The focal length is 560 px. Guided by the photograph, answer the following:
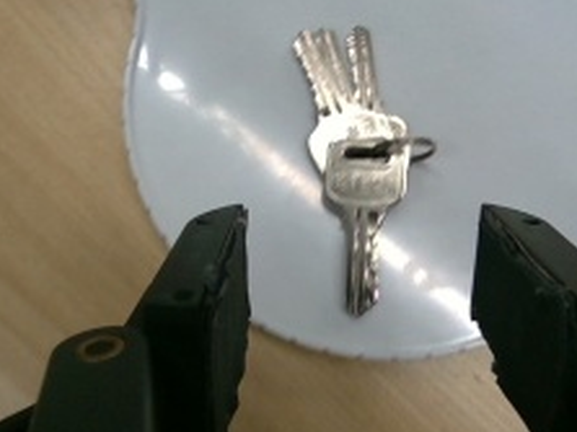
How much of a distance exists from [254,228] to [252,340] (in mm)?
36

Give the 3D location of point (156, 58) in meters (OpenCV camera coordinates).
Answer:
(-0.043, -0.052, 0.187)

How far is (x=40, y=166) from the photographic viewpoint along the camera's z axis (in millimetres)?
193

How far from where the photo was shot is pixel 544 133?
17.9 cm

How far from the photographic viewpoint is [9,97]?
198 millimetres

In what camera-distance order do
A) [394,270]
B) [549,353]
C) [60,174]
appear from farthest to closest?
[60,174]
[394,270]
[549,353]

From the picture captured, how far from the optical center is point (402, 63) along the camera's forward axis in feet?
0.613

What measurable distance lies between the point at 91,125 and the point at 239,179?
57mm

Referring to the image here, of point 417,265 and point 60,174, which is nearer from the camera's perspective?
point 417,265

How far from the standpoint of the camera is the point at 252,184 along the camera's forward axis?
0.585 ft

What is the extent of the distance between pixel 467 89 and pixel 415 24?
2.9cm

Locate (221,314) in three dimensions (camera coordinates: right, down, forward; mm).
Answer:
(-9, 14, 78)

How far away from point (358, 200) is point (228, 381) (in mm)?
99

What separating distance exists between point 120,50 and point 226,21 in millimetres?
40

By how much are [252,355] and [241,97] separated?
0.273 ft

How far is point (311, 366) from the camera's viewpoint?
0.177 metres

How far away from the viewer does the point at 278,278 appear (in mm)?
170

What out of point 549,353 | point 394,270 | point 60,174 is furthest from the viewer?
point 60,174

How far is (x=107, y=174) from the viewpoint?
0.628ft

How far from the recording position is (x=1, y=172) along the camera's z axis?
0.632 ft

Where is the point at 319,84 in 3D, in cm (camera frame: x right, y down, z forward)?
(1.0, -4.3, 18.4)
